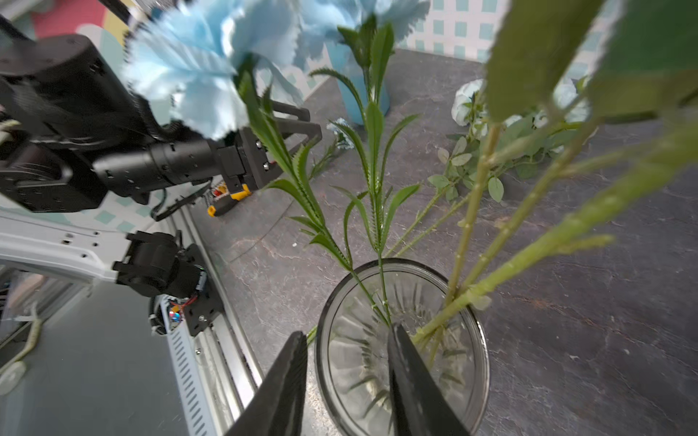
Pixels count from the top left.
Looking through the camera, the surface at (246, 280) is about 0.471 m away.
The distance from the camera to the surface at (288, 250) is 0.472 m.
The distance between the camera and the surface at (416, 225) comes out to 0.411 m.
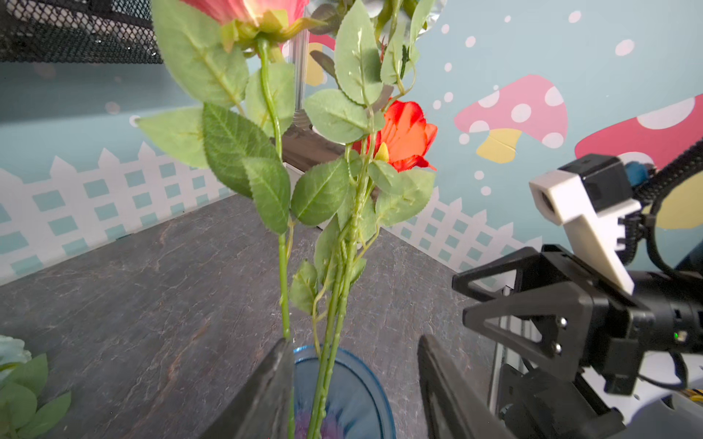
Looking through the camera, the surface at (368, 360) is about 0.407 m away.
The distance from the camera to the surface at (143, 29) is 0.314 m.
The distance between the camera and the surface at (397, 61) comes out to 0.163 m.
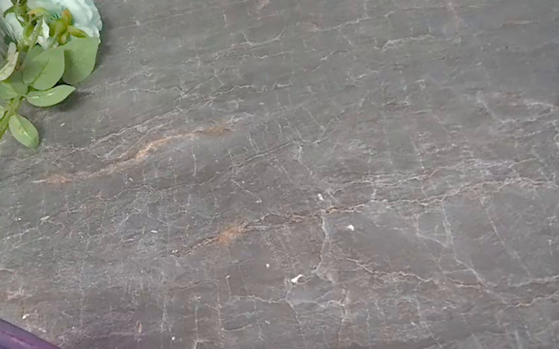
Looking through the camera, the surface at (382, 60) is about 0.403 m away.
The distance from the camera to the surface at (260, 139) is 0.362 m.
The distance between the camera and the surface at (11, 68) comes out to 0.385 m.
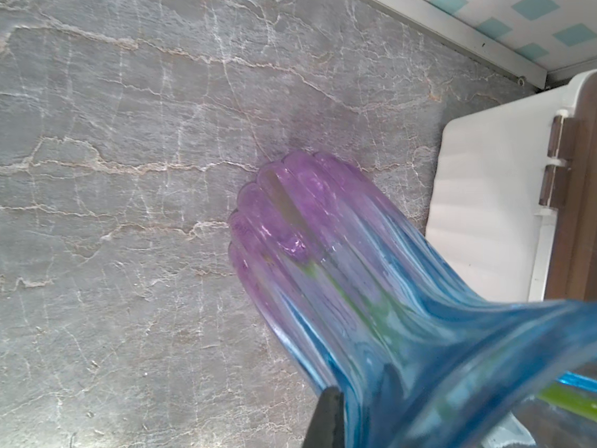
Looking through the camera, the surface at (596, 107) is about 0.172 m away.
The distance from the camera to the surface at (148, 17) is 0.241 m.
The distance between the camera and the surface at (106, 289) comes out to 0.251 m.
